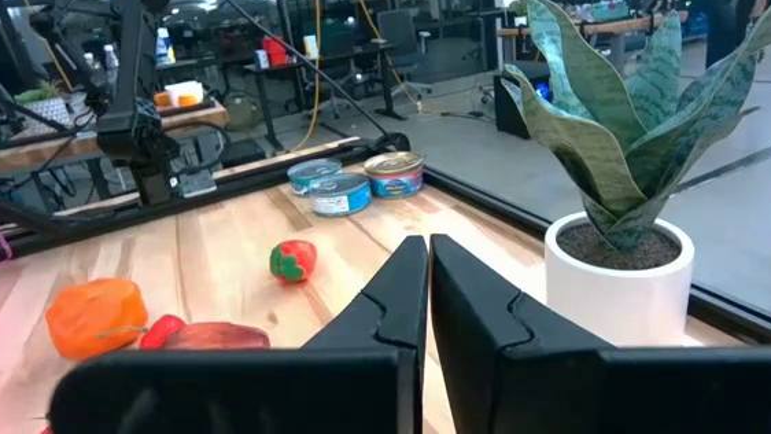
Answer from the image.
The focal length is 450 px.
Q: Would choosing the orange pepper at x=98, y=315 be an error if the request was for whichever of the orange pepper at x=98, y=315 and the potted plant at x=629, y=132 is further left in the image?
A: no
Q: Pushing the orange pepper at x=98, y=315 over toward the potted plant: left or right, camera view?
A: right
